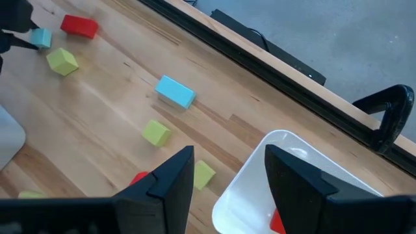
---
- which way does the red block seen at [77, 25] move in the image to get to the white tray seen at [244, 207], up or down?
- Down
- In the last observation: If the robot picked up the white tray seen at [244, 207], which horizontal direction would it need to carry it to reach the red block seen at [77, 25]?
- Left
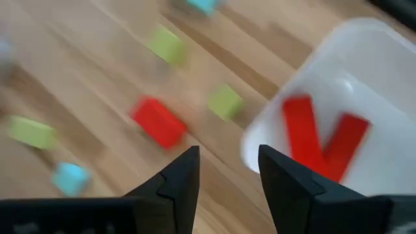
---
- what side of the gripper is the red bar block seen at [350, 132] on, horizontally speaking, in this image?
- Right
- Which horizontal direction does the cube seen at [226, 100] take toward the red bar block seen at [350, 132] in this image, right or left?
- Right
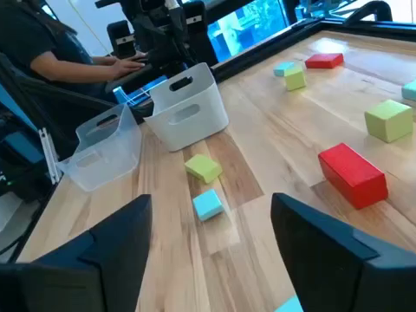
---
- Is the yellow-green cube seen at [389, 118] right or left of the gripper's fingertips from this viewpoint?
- Right
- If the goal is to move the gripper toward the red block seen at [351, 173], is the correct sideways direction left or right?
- Right
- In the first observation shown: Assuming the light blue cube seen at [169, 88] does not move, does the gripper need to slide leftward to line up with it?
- Yep
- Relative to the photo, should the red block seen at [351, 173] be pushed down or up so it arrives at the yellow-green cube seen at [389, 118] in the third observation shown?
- Up
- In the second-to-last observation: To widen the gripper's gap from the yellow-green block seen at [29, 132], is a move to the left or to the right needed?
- Right
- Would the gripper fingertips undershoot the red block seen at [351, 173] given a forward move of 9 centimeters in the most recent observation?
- Yep
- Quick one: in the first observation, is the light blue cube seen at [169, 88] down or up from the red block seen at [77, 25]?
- Down
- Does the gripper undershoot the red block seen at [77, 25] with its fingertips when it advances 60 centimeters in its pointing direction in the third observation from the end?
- Nope
